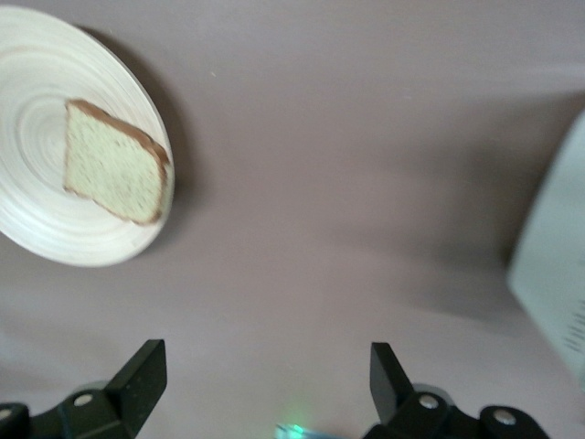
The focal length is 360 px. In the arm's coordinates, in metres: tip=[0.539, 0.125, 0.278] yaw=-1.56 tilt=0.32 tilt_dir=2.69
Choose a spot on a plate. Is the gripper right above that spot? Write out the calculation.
Plate: at (51, 63)
Going straight down, the gripper lands at: (317, 180)
Offset right in the picture ≈ -0.292 m
Offset up in the picture ≈ 0.131 m
Picture right, in the arm's axes = (cos(yaw), sin(yaw)) = (cos(-1.56), sin(-1.56)) = (0.011, -1.000)
Picture up, in the arm's axes = (-sin(yaw), cos(yaw)) = (1.000, 0.011)
Move = offset right · picture right + offset up · picture up = -0.292 · (0.011, -1.000) + 0.131 · (1.000, 0.011) = (0.128, 0.293) m
New position = tip + move = (0.539, 0.125) + (0.128, 0.293) = (0.667, 0.418) m
Length of the move = √(0.128² + 0.293²) = 0.320 m
Lined up (within 0.02 m)? 0.320 ≥ 0.02, so no
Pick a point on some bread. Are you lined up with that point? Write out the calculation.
Bread: at (116, 168)
Going straight down, the gripper lands at: (317, 180)
Offset right in the picture ≈ -0.233 m
Offset up in the picture ≈ 0.017 m
Picture right, in the arm's axes = (cos(yaw), sin(yaw)) = (cos(-1.56), sin(-1.56)) = (0.011, -1.000)
Picture up, in the arm's axes = (-sin(yaw), cos(yaw)) = (1.000, 0.011)
Move = offset right · picture right + offset up · picture up = -0.233 · (0.011, -1.000) + 0.017 · (1.000, 0.011) = (0.014, 0.233) m
New position = tip + move = (0.539, 0.125) + (0.014, 0.233) = (0.553, 0.358) m
Length of the move = √(0.014² + 0.233²) = 0.233 m
Lined up (within 0.02 m)? 0.233 ≥ 0.02, so no
